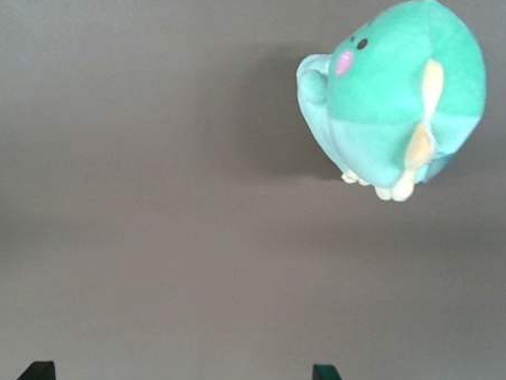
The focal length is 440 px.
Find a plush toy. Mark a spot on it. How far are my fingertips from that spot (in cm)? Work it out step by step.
Where the fingertips would meet: at (188, 374), depth ≈ 16.4 cm
Plush toy: at (390, 104), depth ≈ 27.6 cm
Ahead = object depth − fingertip depth = 27.6 − 16.4 = 11.2 cm
Right of the fingertips ≈ 12.1 cm
Down from the fingertips ≈ -13.1 cm
Distance = √(ahead² + right² + down²) = √(11.2² + 12.1² + (-13.1)²) = 21.1 cm
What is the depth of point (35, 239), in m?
0.526
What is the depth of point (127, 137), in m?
0.474
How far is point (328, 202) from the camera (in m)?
0.483
